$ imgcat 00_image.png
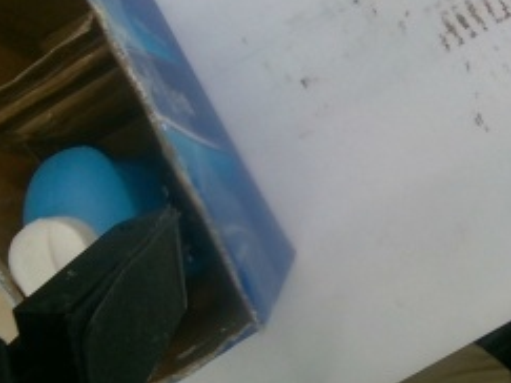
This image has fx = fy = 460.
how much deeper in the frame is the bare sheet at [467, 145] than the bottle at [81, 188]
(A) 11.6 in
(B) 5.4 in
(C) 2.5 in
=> (B)
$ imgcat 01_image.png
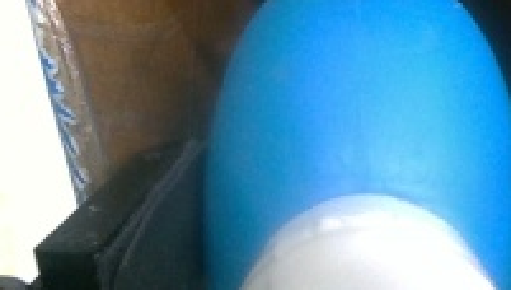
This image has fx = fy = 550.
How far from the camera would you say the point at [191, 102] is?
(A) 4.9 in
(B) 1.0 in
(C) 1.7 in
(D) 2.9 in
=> (A)
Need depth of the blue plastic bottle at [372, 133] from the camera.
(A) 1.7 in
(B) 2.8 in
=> (B)
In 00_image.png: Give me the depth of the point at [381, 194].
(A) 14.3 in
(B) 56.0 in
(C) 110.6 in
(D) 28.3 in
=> (A)
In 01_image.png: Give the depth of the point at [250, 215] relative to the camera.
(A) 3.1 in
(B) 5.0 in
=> (A)
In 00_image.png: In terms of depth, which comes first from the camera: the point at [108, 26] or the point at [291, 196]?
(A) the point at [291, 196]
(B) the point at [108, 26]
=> (B)
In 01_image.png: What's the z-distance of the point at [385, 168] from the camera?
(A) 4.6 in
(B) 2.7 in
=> (B)
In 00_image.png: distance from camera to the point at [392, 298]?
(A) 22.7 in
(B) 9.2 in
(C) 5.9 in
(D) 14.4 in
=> (D)
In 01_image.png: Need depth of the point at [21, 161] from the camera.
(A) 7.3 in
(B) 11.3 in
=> (B)
